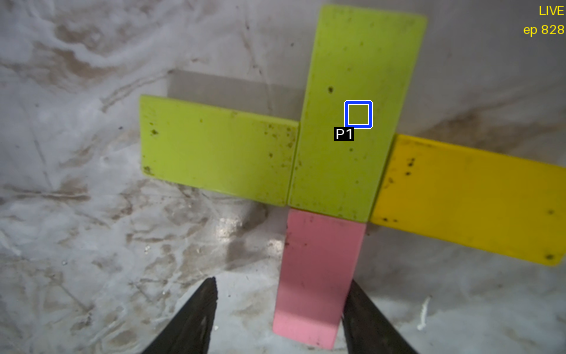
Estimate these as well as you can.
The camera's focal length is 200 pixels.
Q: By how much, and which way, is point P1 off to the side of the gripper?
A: right: 0.9 inches
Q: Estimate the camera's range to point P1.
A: 2.4 inches
